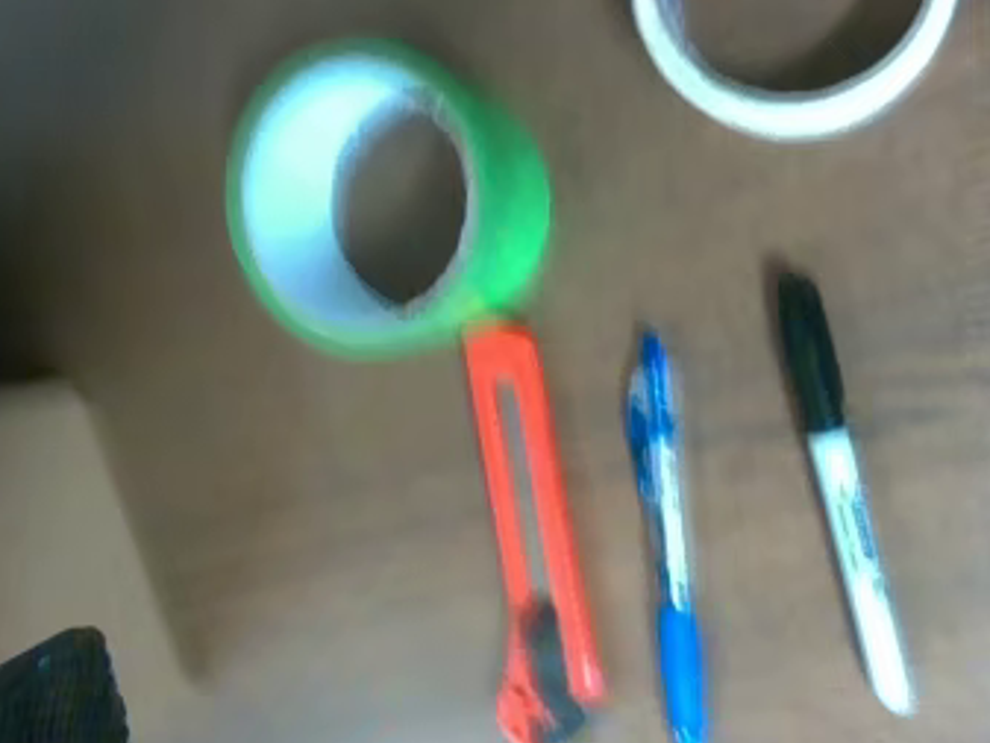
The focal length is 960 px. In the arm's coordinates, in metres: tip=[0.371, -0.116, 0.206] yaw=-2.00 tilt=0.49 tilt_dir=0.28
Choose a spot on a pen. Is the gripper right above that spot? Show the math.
Pen: pixel (809, 356)
Where the gripper would land: (810, 404)
Offset right in the picture ~ 0.000 m
Offset up in the picture ~ 0.014 m
Picture right, in the arm's axes = (cos(yaw), sin(yaw)) = (cos(-2.00), sin(-2.00)) = (-0.416, -0.909)
Picture up, in the arm's axes = (-sin(yaw), cos(yaw)) = (0.909, -0.416)
Move = offset right * picture right + offset up * picture up = 0.000 * (-0.416, -0.909) + 0.014 * (0.909, -0.416) = (0.013, -0.006) m
Goal = tip + move = (0.371, -0.116) + (0.013, -0.006) = (0.384, -0.122) m
Distance to move = sqrt(0.013**2 + (-0.006)**2) = 0.014 m
Lined up (within 0.02 m)? 0.014 < 0.02, so yes
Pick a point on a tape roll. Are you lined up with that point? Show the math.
Tape roll: pixel (345, 86)
Where the gripper would land: (810, 404)
Offset right in the picture ~ -0.136 m
Offset up in the picture ~ 0.096 m
Picture right, in the arm's axes = (cos(yaw), sin(yaw)) = (cos(-2.00), sin(-2.00)) = (-0.416, -0.909)
Picture up, in the arm's axes = (-sin(yaw), cos(yaw)) = (0.909, -0.416)
Move = offset right * picture right + offset up * picture up = -0.136 * (-0.416, -0.909) + 0.096 * (0.909, -0.416) = (0.144, 0.084) m
Goal = tip + move = (0.371, -0.116) + (0.144, 0.084) = (0.515, -0.032) m
Distance to move = sqrt(0.144**2 + 0.084**2) = 0.167 m
Lined up (within 0.02 m)? 0.167 >= 0.02, so no
